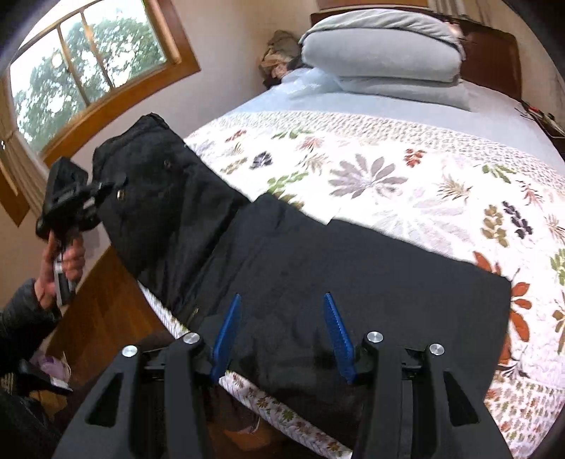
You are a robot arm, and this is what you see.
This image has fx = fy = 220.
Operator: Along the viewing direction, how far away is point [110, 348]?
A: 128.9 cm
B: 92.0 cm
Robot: B: 92.0 cm
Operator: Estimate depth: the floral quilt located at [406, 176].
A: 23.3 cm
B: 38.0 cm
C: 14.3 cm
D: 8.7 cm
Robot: B: 38.0 cm
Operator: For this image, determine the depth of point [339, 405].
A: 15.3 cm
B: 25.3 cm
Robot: A: 15.3 cm
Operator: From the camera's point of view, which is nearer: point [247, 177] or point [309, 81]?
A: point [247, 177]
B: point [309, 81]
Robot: A: point [247, 177]
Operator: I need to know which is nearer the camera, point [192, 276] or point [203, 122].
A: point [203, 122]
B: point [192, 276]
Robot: B: point [192, 276]
